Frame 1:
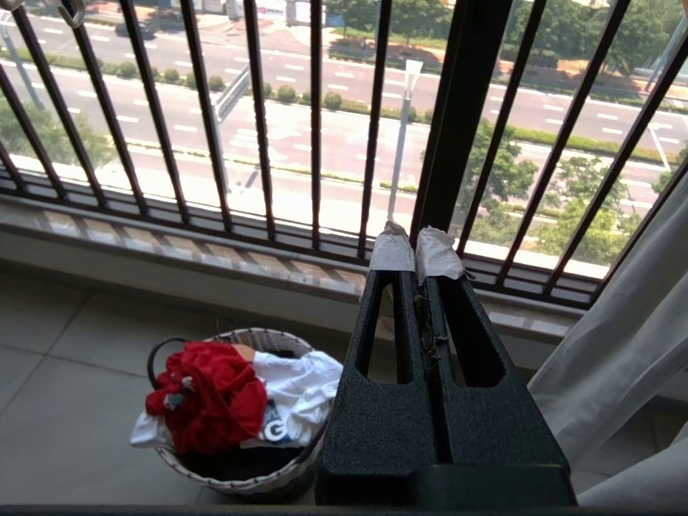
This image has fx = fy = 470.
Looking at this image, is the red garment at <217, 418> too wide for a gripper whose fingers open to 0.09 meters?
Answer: Yes.
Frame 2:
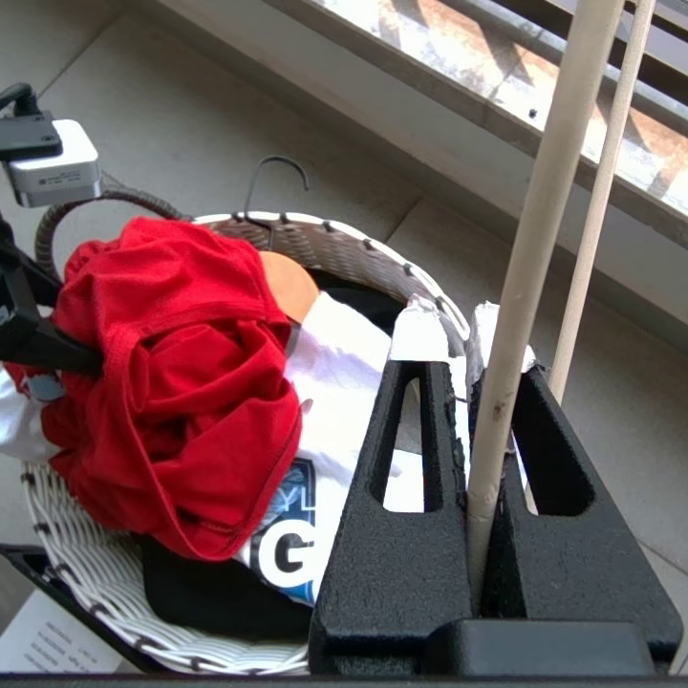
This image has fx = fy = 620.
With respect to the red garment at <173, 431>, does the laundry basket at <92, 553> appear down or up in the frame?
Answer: Down.
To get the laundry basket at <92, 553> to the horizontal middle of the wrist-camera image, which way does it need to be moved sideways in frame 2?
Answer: Right.
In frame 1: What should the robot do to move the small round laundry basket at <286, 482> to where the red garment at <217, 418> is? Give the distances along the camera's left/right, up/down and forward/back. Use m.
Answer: 0.122 meters to the left, 0.139 meters up, 0.040 meters back.
